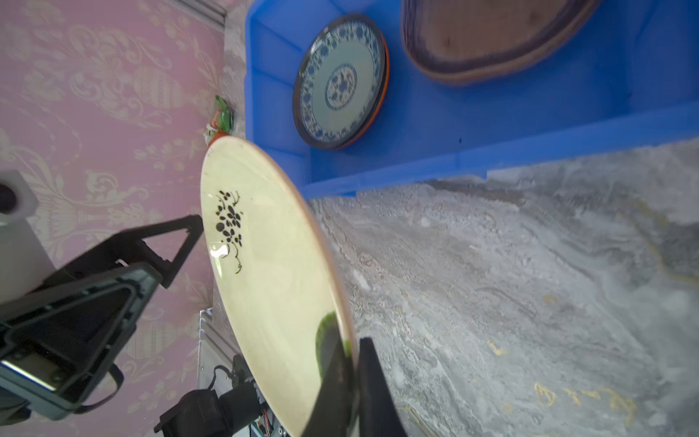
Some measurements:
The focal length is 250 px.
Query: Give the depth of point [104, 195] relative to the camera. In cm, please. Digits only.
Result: 50.9
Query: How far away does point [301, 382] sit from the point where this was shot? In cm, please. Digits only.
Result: 13.7
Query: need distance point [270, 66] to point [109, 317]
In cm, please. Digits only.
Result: 31.5
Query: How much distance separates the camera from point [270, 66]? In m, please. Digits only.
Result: 0.339
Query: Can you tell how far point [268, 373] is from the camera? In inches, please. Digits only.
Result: 6.2
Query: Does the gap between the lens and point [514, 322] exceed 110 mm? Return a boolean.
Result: true
